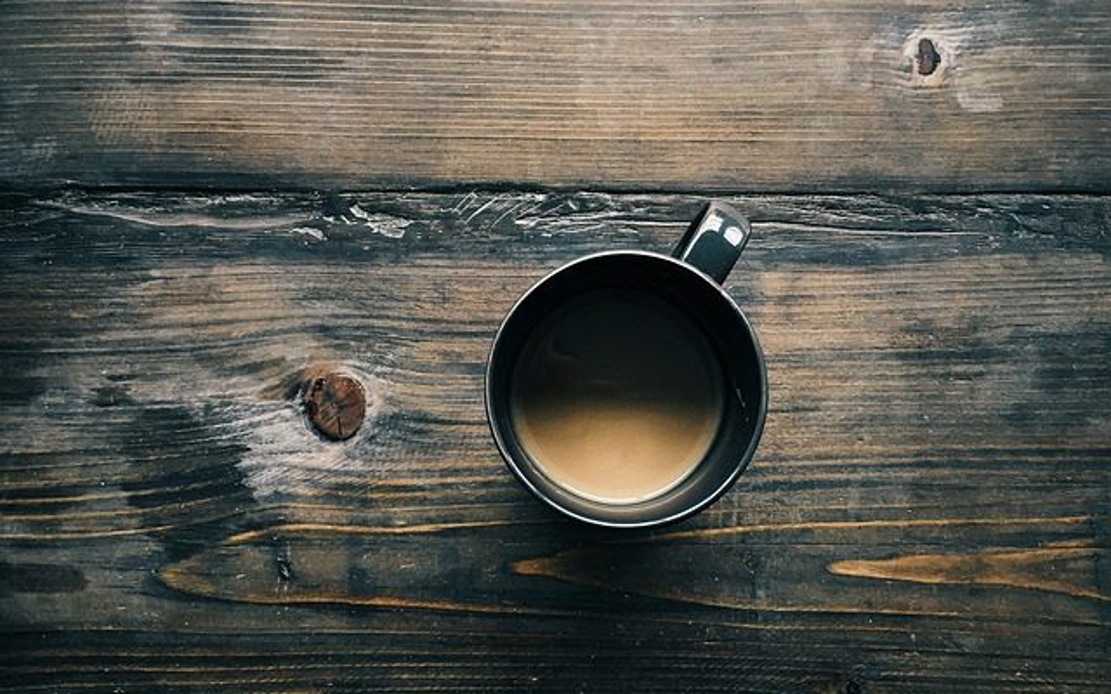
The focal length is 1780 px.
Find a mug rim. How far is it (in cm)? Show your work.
Location: (650, 521)
Edge pixels: (490, 347), (754, 445)
Span in the image = √((754 - 490)² + (445 - 347)²) = 282 px
True span ≈ 8.4 cm
Depth = focal length · true span / span in the image = 1780 · 8.4 / 282 = 53.0 cm
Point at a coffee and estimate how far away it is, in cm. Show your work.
Location: (617, 396)
Edge pixels: (556, 311), (677, 483)
Span in the image = √((677 - 556)² + (483 - 311)²) = 210 px
True span ≈ 6.7 cm
Depth = focal length · true span / span in the image = 1780 · 6.7 / 210 = 56.8 cm
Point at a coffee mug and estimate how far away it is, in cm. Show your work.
Location: (632, 382)
Edge pixels: (552, 507), (736, 212)
Span in the image = √((736 - 552)² + (507 - 212)²) = 348 px
True span ≈ 11.0 cm
Depth = focal length · true span / span in the image = 1780 · 11.0 / 348 = 56.3 cm
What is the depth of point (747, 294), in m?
0.58
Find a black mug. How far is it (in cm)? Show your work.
Location: (684, 299)
Edge pixels: (563, 510), (733, 212)
Span in the image = √((733 - 563)² + (510 - 212)²) = 343 px
True span ≈ 10.7 cm
Depth = focal length · true span / span in the image = 1780 · 10.7 / 343 = 55.5 cm
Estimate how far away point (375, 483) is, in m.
0.58
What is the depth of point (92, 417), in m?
0.58
